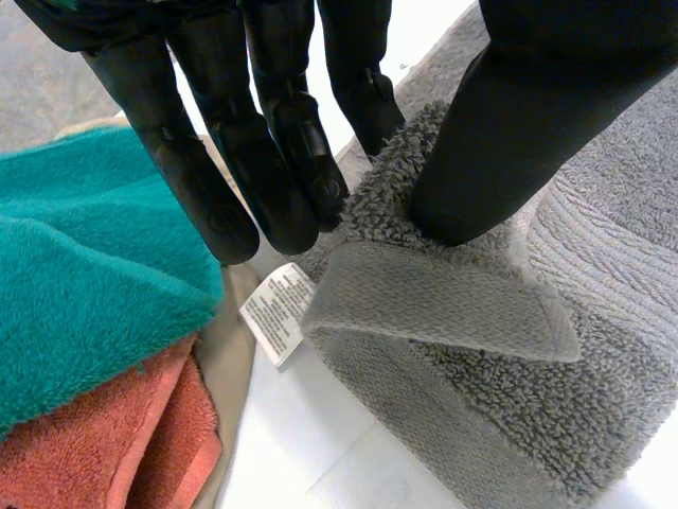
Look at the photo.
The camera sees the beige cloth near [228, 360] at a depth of 9 in.
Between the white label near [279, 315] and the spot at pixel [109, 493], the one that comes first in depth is the spot at pixel [109, 493].
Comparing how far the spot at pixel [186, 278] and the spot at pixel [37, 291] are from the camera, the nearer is the spot at pixel [37, 291].
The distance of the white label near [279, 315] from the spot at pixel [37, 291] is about 4 in.
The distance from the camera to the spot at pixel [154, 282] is 8 in.
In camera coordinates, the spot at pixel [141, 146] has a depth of 11 in.
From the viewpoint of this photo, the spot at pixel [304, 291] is 9 in away.
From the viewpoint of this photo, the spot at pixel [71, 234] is 9 in away.
